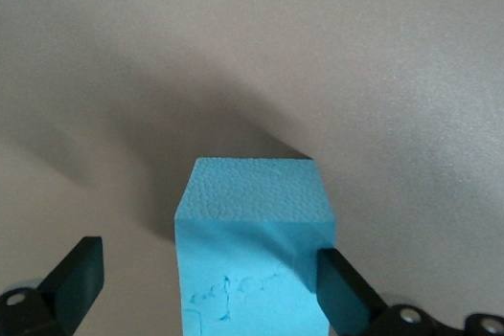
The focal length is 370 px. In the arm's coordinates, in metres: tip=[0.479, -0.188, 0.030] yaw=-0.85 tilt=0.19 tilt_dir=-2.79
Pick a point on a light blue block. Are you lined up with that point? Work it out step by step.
Light blue block: pixel (255, 219)
Going straight down, the gripper lands at: (212, 259)
Error right in the image ≈ 0.021 m
Error up in the image ≈ 0.033 m
Image right, in the arm's axes = (cos(yaw), sin(yaw)) = (cos(-0.85), sin(-0.85)) = (0.660, -0.751)
Image up, in the arm's axes = (-sin(yaw), cos(yaw)) = (0.751, 0.660)
Move = error right · image right + error up · image up = 0.021 · (0.660, -0.751) + 0.033 · (0.751, 0.660) = (0.039, 0.006) m
Target = tip + move = (0.479, -0.188) + (0.039, 0.006) = (0.518, -0.182) m
Distance to move = √(0.039² + 0.006²) = 0.039 m
Lined up (within 0.02 m)? 0.039 ≥ 0.02, so no
